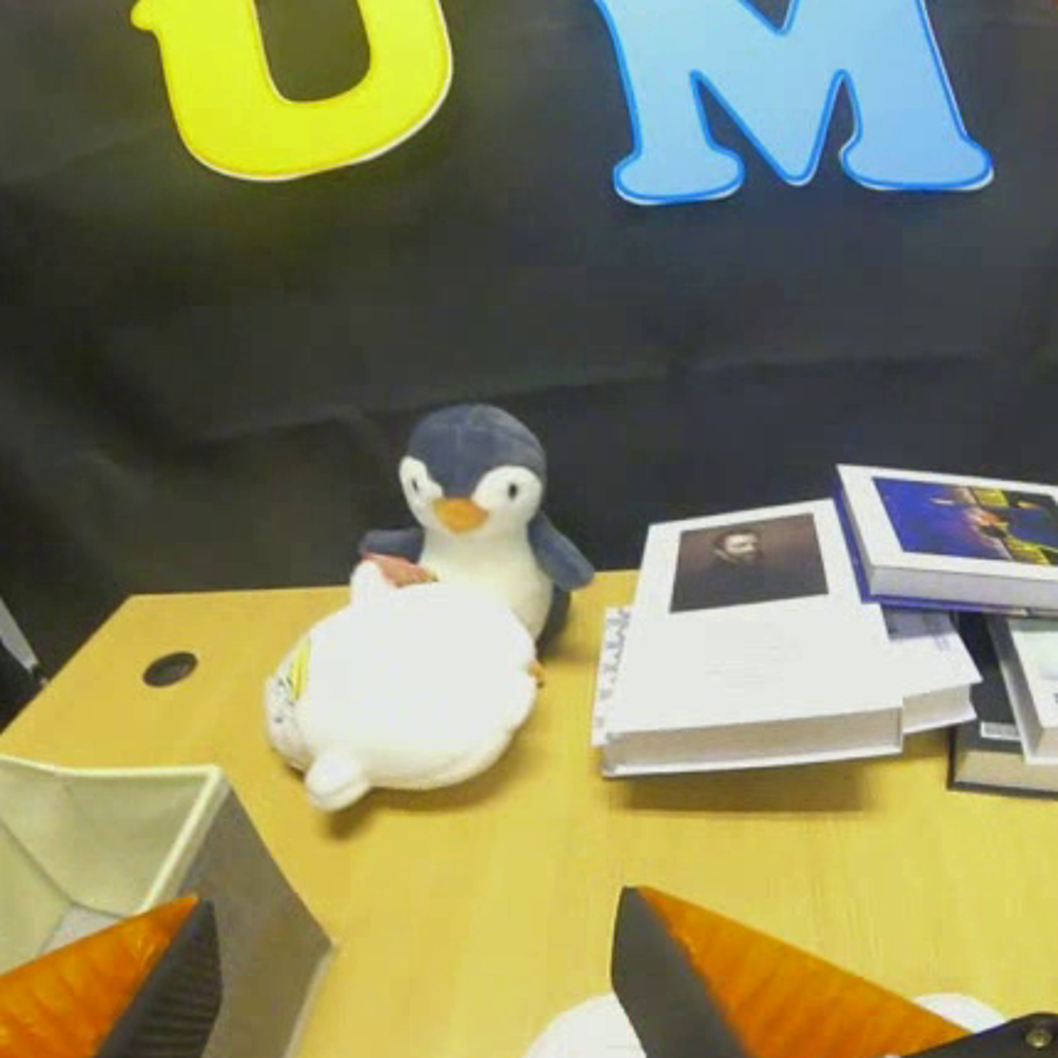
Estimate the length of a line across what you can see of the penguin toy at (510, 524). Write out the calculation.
Physical size ≈ 15.3 cm
Endpoints: (400, 475), (585, 558)
Size in pixels = √((585 - 400)² + (558 - 475)²) = 203 px
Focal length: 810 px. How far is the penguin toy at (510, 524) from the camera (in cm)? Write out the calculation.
Distance from the camera = focal length · physical size / size in pixels = 810 · 15.3 / 203 = 61.0 cm
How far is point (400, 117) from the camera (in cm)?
64.0
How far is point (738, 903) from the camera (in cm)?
38.8
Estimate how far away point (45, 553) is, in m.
1.03
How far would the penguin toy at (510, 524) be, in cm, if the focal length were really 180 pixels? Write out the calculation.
Distance from the camera = focal length · physical size / size in pixels = 180 · 15.3 / 203 = 13.6 cm
